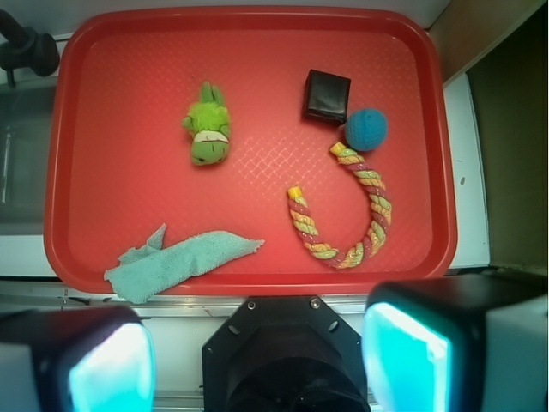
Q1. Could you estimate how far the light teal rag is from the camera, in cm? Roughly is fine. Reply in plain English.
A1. From the lens, the light teal rag is about 27 centimeters away.

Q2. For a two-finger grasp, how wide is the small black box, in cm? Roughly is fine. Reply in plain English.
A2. In reality, the small black box is 4 centimeters wide.

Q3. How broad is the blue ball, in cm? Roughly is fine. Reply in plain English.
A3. Side to side, the width of the blue ball is about 4 centimeters.

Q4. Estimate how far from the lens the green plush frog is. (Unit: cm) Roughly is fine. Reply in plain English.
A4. The green plush frog has a depth from the camera of 27 centimeters.

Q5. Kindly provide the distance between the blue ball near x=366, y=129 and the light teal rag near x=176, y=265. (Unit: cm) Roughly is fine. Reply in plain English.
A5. Going straight from the blue ball to the light teal rag covers 22 centimeters.

